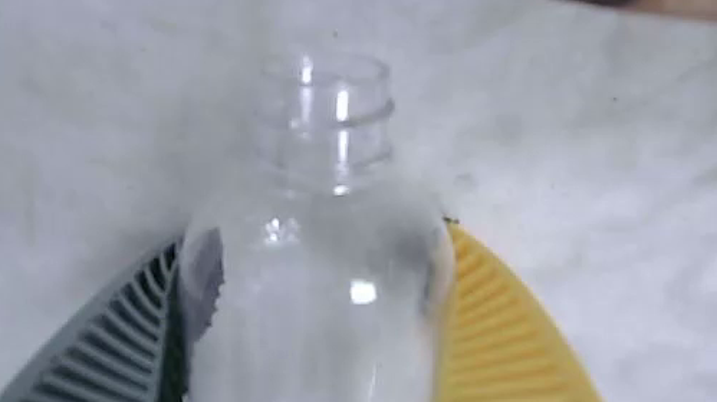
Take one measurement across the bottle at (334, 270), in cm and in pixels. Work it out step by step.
True size ≈ 5.7 cm
Edges: (180, 270), (451, 270)
Size in pixels = 451 - 180 = 271 px
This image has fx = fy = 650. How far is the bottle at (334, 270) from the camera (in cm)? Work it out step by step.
Depth = focal length × true size / size in pixels = 650 × 5.7 / 271 = 13.7 cm
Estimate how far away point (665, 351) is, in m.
0.131
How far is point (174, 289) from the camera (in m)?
0.137
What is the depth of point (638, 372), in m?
0.133
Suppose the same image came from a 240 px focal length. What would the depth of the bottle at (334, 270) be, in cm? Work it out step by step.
Depth = focal length × true size / size in pixels = 240 × 5.7 / 271 = 5.0 cm
